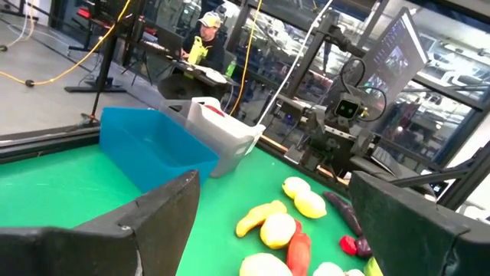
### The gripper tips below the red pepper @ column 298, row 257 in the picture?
No.

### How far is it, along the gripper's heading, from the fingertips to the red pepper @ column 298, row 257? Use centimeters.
Moving straight along its axis, the tool tip reaches the level of the red pepper @ column 298, row 257 after 17.6 centimeters.

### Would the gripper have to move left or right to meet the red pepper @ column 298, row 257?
The lateral correction needed for the red pepper @ column 298, row 257 is to the right.

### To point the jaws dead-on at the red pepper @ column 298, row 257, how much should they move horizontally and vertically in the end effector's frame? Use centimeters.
To line the gripper up with the red pepper @ column 298, row 257 in its own frame, it should move 6.2 centimeters to the right and 21.9 centimeters down.

